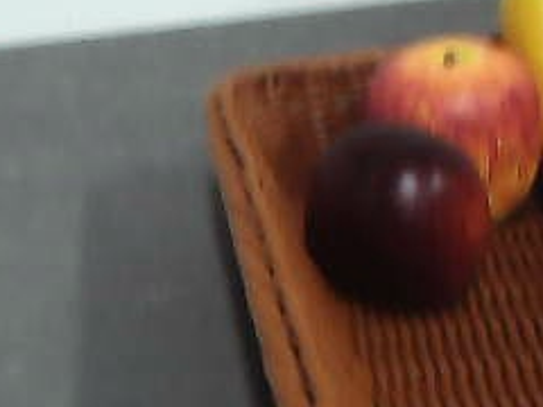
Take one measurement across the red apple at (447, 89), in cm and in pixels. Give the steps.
Physical size ≈ 6.8 cm
Edge pixels: (399, 50), (537, 163)
Apparent size = √((537 − 399)² + (163 − 50)²) = 178 px
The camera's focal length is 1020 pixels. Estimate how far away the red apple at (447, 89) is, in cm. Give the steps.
Distance = focal length × physical size / apparent size = 1020 × 6.8 / 178 = 39.0 cm
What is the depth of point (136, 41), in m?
0.714
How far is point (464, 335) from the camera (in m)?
0.353
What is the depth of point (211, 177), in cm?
50.7
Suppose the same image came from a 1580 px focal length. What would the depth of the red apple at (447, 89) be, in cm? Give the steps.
Distance = focal length × physical size / apparent size = 1580 × 6.8 / 178 = 60.4 cm
